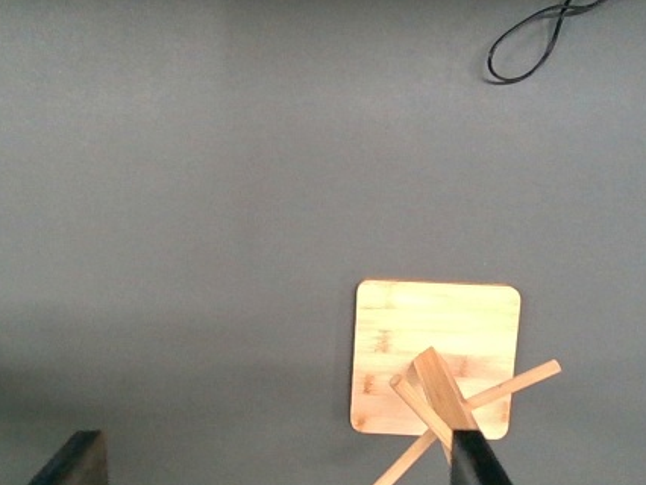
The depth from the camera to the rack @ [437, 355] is 565 mm.
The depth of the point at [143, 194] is 580 mm.
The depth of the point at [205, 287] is 592 mm.
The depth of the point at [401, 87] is 559 mm.
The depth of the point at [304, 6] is 550 mm.
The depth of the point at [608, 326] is 588 mm.
